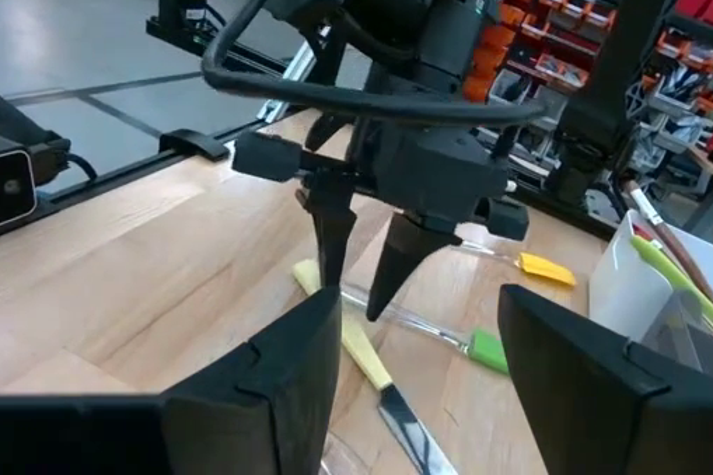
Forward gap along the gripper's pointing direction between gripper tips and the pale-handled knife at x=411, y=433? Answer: 9.7 centimetres
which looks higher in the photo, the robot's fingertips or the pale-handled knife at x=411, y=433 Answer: The robot's fingertips
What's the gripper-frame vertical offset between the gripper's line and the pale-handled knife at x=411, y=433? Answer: Down: 13.9 centimetres
